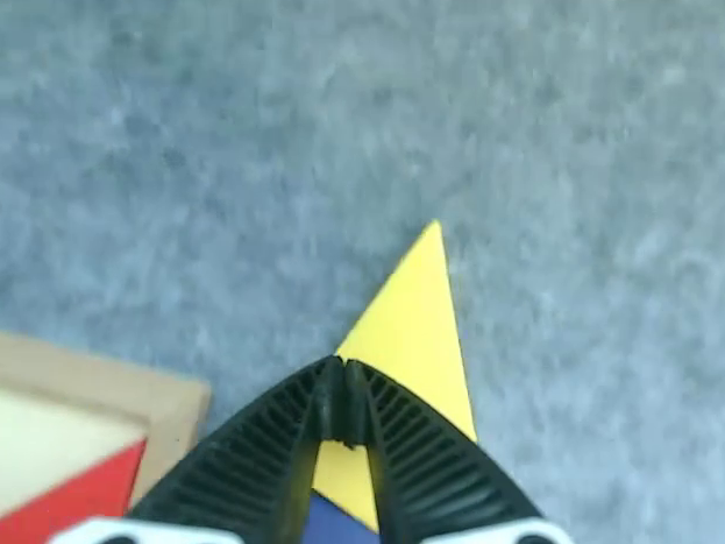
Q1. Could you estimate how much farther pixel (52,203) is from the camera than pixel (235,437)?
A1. 36 millimeters.

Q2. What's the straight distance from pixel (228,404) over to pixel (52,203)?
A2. 65 millimeters.

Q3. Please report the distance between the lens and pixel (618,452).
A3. 130 millimeters.

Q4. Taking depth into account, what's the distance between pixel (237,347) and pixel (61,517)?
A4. 53 millimeters.

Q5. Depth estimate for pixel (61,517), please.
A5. 119 millimeters.

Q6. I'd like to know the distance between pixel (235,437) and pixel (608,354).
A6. 92 millimeters.

